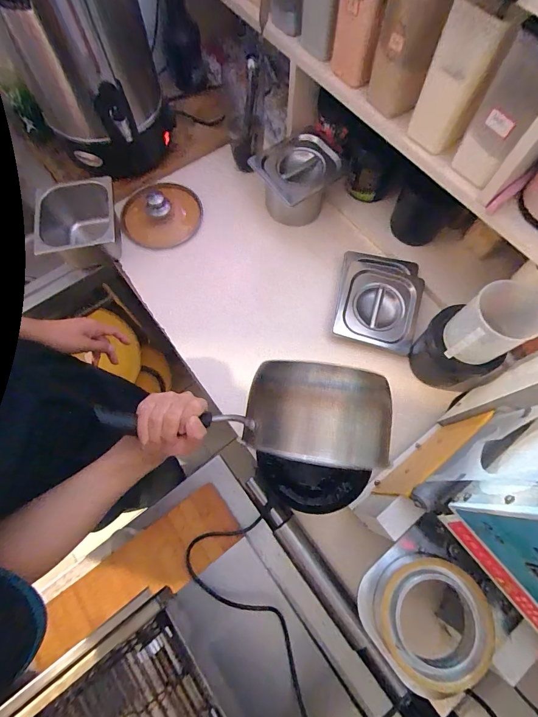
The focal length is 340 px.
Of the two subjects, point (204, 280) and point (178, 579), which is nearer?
point (178, 579)

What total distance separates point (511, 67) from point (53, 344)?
70.7cm

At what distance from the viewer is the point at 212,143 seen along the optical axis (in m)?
0.90

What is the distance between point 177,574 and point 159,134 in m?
1.00

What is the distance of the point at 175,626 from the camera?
396 millimetres

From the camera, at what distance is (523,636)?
409 mm

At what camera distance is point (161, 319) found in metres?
0.74

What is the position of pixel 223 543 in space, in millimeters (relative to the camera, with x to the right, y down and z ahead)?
(-75, 304, 563)

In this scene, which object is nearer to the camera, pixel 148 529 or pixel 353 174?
pixel 148 529

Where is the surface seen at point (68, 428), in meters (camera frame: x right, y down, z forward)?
(-0.268, 0.094, 0.459)

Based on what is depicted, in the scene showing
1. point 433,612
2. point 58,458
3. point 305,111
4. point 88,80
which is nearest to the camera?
point 58,458

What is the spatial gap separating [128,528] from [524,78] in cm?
85.4

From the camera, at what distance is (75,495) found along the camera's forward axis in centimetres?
40.4

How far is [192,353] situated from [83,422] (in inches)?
10.93

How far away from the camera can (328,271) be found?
2.499 ft

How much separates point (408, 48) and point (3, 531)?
33.52 inches

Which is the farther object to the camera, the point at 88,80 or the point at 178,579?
the point at 88,80

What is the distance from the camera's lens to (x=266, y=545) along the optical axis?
583 millimetres

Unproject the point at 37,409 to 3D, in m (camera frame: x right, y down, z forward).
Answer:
(-0.302, 0.066, 0.448)

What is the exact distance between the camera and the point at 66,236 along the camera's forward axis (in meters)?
0.78

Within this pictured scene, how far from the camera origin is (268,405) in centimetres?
37.7

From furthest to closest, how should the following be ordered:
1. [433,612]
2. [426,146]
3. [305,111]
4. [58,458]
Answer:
1. [305,111]
2. [426,146]
3. [433,612]
4. [58,458]

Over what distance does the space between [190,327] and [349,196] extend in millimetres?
477
